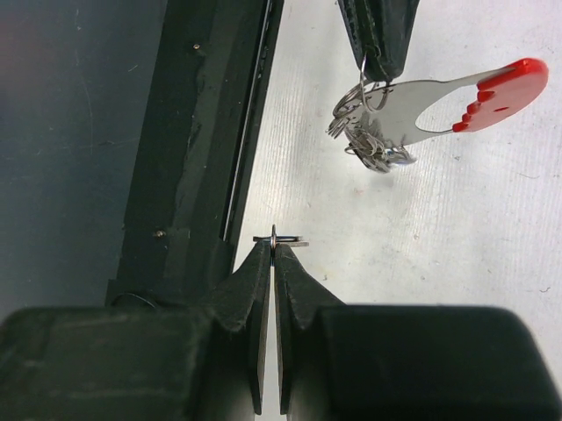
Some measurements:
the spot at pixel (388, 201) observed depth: 375 mm
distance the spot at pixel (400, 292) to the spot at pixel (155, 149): 340 mm
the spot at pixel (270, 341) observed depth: 388 mm
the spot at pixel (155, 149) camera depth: 442 mm
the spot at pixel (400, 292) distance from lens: 364 mm
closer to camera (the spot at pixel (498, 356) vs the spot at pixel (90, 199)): The spot at pixel (498, 356)
